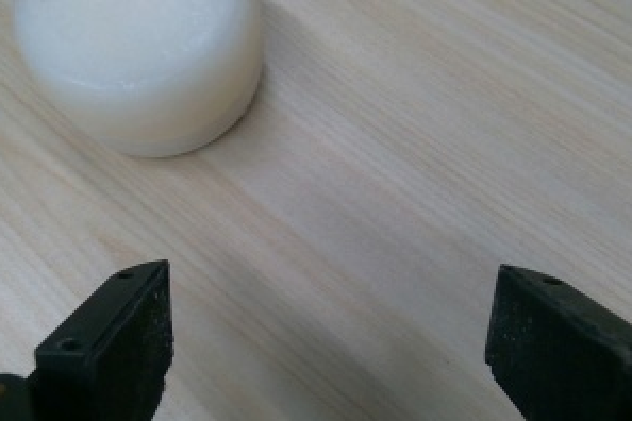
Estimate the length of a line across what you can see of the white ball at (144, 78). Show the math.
Actual size ~ 6.0 cm
Opposite edges: (35, 78), (258, 78)
Apparent size = 258 - 35 = 223 px
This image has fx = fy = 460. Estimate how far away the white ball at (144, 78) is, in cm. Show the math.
Distance from the camera = focal length * actual size / apparent size = 460 * 6.0 / 223 = 12.4 cm
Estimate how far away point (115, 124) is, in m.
0.120
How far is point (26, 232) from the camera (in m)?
0.144
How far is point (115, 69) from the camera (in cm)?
11.3
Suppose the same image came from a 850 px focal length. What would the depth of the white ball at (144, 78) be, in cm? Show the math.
Distance from the camera = focal length * actual size / apparent size = 850 * 6.0 / 223 = 22.9 cm
